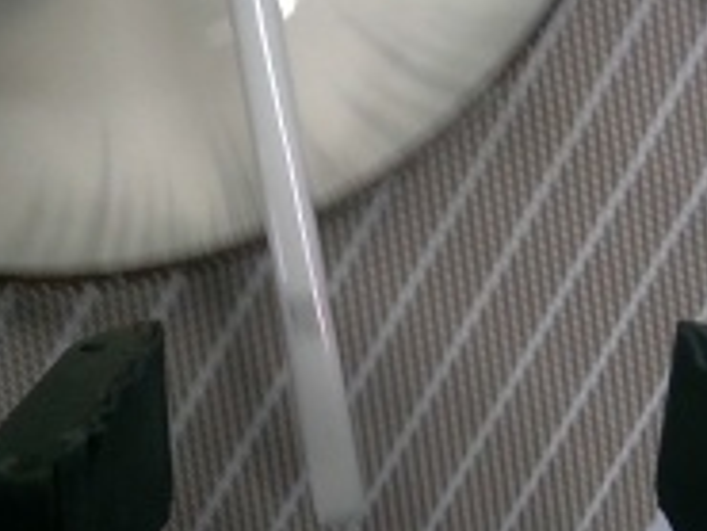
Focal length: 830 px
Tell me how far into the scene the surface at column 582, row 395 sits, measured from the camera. Around 15.7 cm.
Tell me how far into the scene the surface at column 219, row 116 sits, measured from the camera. Around 14.3 cm.
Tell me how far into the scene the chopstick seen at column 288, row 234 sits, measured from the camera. Around 12.7 cm.
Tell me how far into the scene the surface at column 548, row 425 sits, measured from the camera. Around 15.6 cm.
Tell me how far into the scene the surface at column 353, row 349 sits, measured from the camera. Around 15.5 cm.
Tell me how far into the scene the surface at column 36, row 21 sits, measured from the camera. Around 14.9 cm.
